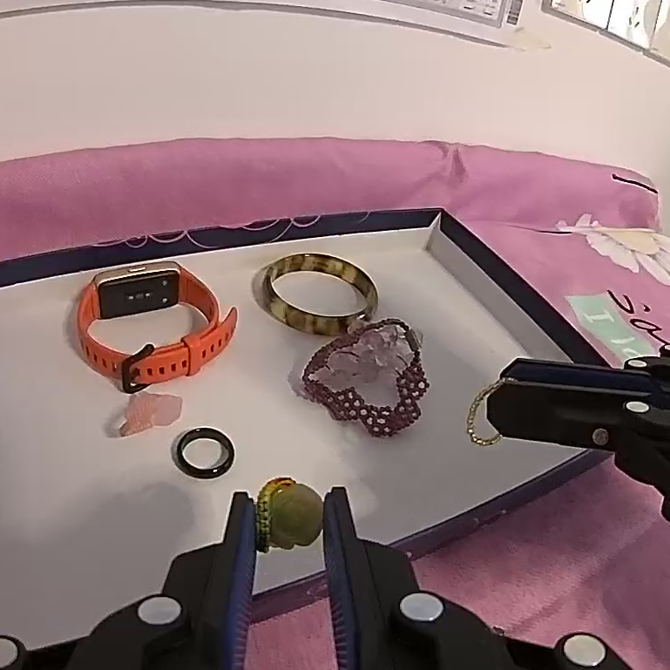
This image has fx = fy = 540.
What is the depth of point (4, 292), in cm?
23.8
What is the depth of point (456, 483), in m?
0.213
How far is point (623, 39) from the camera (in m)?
0.376
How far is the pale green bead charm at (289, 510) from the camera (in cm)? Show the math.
True size ≈ 1.8 cm
Edge pixels: (289, 477), (289, 550)
Size in the image = 550 - 477 = 73 px
Distance = focal length * true size / size in the image = 540 * 1.8 / 73 = 13.3 cm
